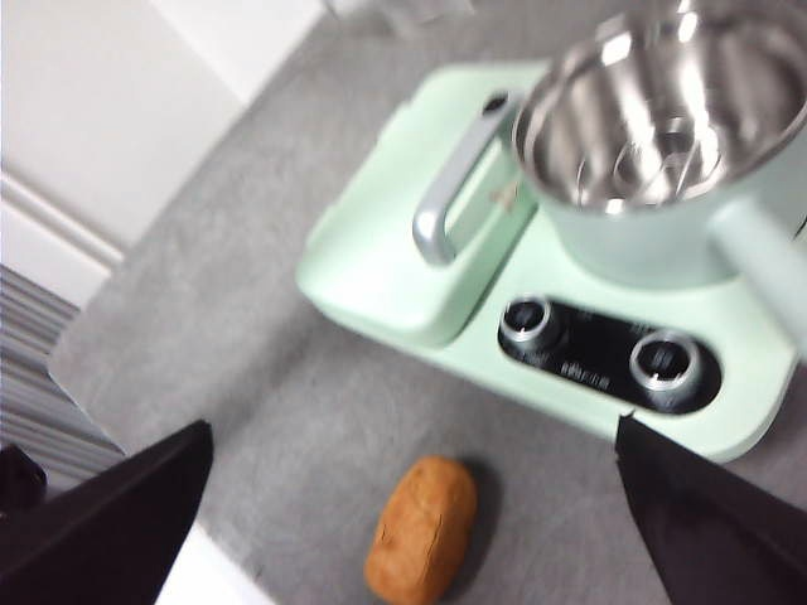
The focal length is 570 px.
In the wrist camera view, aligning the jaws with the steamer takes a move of 15.1 centimetres to the right and 3.8 centimetres up.
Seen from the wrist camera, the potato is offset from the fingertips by 0.5 centimetres to the right.
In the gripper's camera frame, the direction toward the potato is down.
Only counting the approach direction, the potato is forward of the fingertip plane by 16.9 centimetres.
